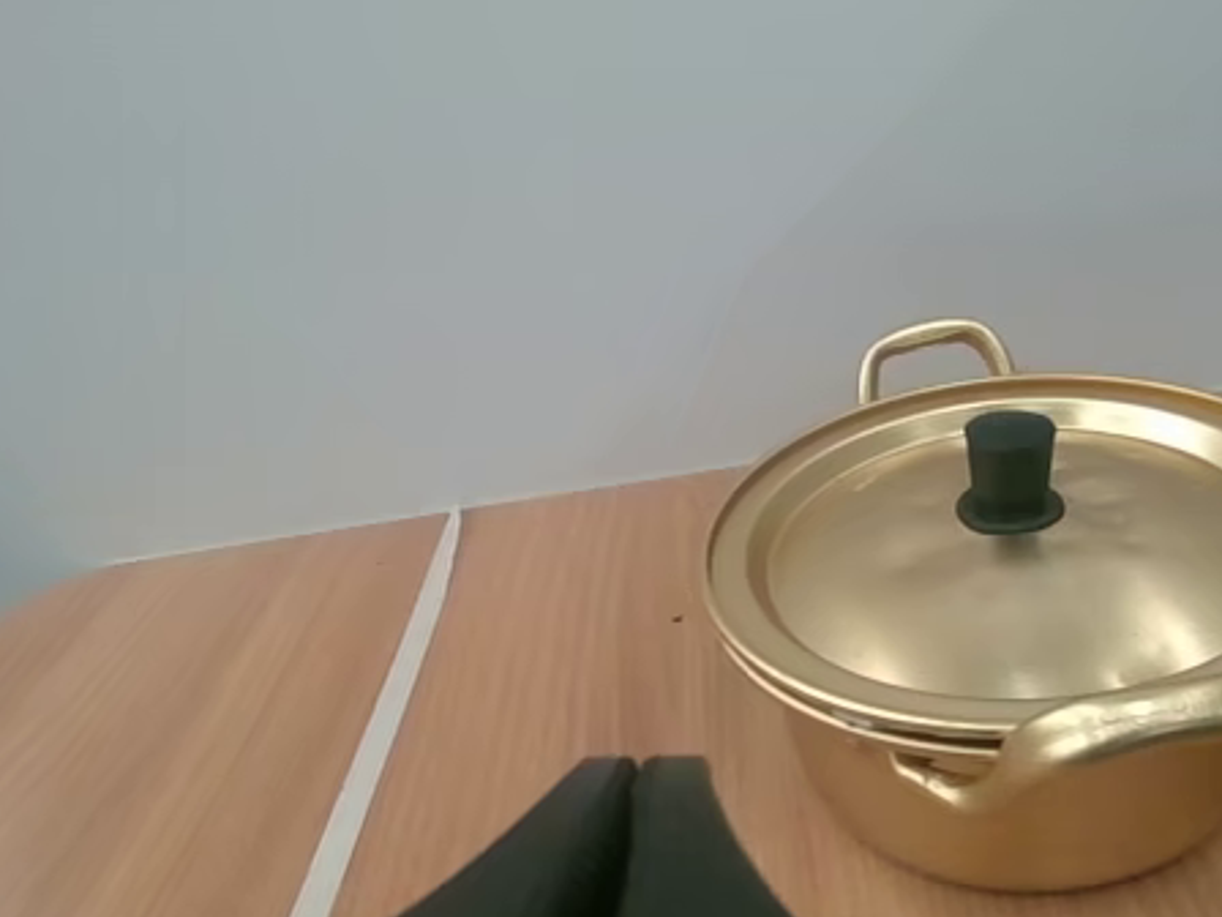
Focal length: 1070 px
gripper aperture needed for the black knob? Answer in a sentence.
The real width of the black knob is roughly 0.8 in.
The black knob — depth? Answer in a sentence.
The picture puts the black knob at a depth of 10.3 in.
Figure out the length of the black knob. Answer in a sentence.
The longest visible dimension of the black knob is 1.2 in.
